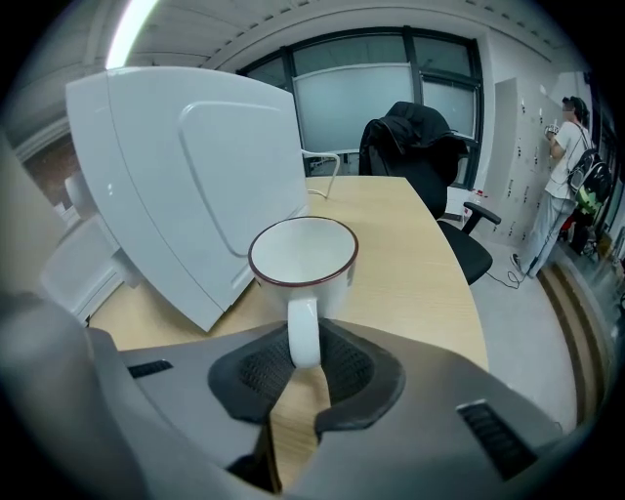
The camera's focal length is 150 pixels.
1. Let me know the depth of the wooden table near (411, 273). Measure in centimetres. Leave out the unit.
19.4
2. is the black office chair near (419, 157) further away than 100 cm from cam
No
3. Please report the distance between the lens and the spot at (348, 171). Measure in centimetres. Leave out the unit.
218.5
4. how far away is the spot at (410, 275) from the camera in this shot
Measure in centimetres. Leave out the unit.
19.2
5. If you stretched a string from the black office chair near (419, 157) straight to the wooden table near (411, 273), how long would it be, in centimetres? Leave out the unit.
81.5
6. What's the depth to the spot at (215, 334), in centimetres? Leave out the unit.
16.7
